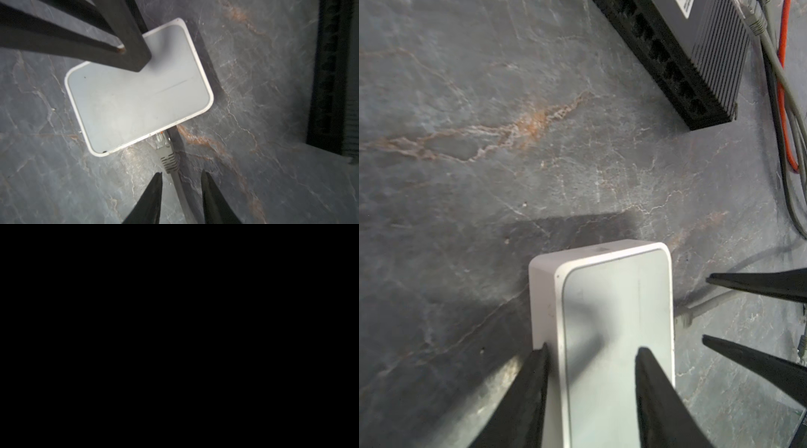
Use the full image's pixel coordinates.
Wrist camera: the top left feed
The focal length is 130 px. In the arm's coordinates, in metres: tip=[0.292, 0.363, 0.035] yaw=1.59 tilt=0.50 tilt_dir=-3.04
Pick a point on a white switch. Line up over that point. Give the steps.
White switch: pixel (136, 97)
Where the gripper would land: (180, 167)
Offset right in the picture ≈ -0.033 m
Offset up in the picture ≈ 0.058 m
Picture right, in the arm's axes = (cos(yaw), sin(yaw)) = (cos(1.59), sin(1.59)) = (-0.019, 1.000)
Picture up, in the arm's axes = (-sin(yaw), cos(yaw)) = (-1.000, -0.019)
Move = offset right × picture right + offset up × picture up = -0.033 × (-0.019, 1.000) + 0.058 × (-1.000, -0.019) = (-0.057, -0.034) m
Target = tip + move = (0.292, 0.363) + (-0.057, -0.034) = (0.235, 0.329) m
Length of the move = √((-0.057)² + (-0.034)²) = 0.066 m
Lined up before moving (within 0.02 m)? 0.066 ≥ 0.02, so no
